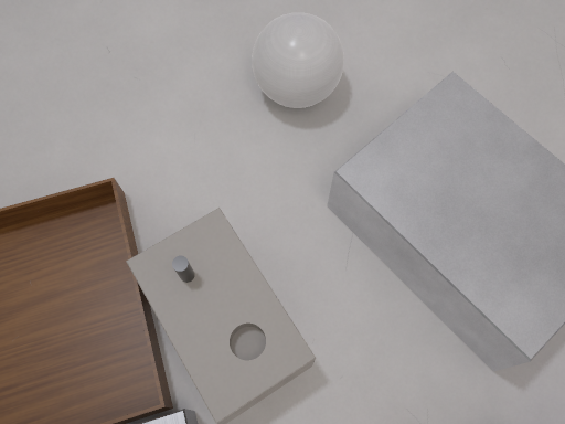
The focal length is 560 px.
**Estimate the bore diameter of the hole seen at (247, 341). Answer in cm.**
2

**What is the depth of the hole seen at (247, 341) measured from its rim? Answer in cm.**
1

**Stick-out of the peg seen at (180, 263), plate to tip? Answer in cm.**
2

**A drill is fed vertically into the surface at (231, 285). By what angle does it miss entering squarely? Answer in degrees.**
0

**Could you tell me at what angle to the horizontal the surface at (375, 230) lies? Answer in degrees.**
90

